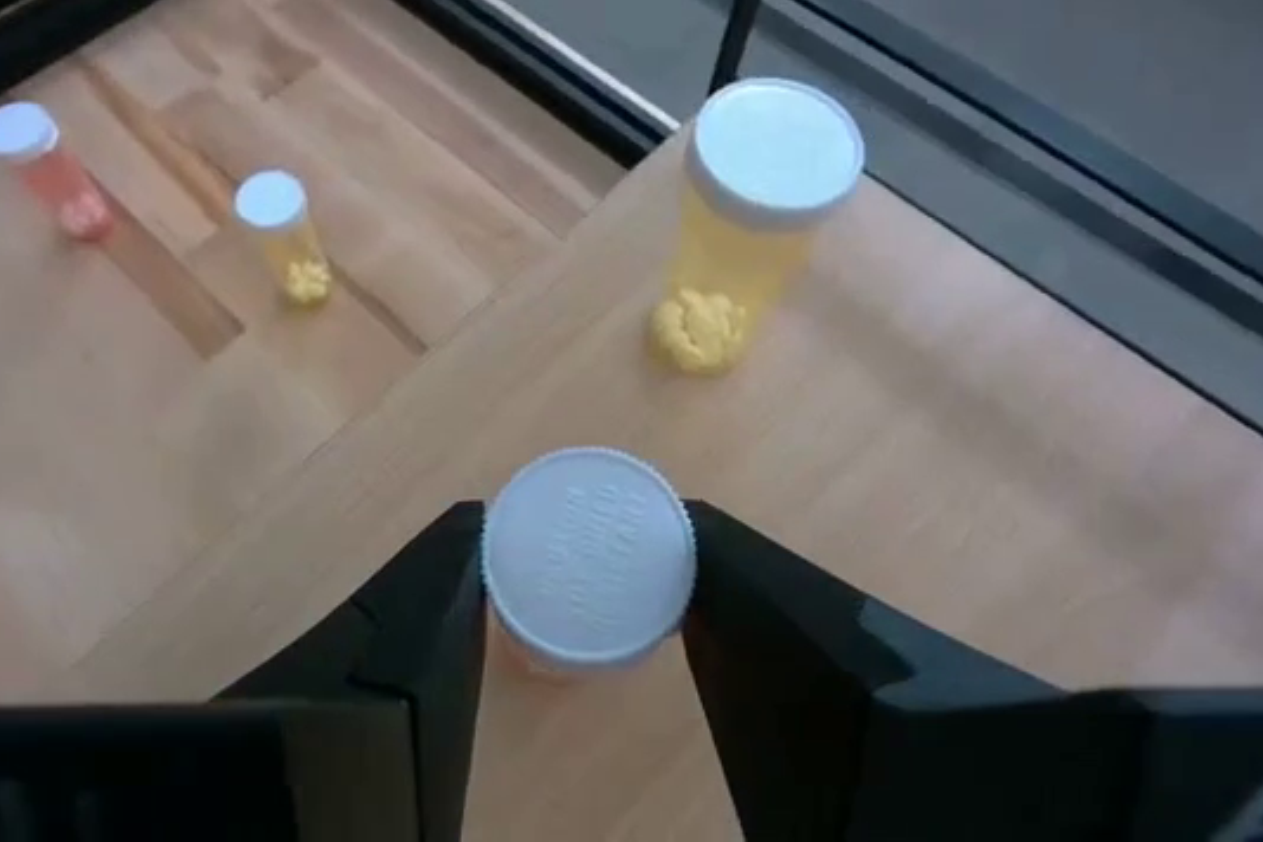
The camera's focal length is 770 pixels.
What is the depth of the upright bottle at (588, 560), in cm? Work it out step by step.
Real size: about 2.7 cm
Opposite edges: (588, 448), (588, 670)
Apparent size = 670 - 448 = 222 px
Depth = focal length * real size / apparent size = 770 * 2.7 / 222 = 9.4 cm
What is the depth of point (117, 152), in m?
0.38
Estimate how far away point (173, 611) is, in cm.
15.0
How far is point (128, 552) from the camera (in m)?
0.30
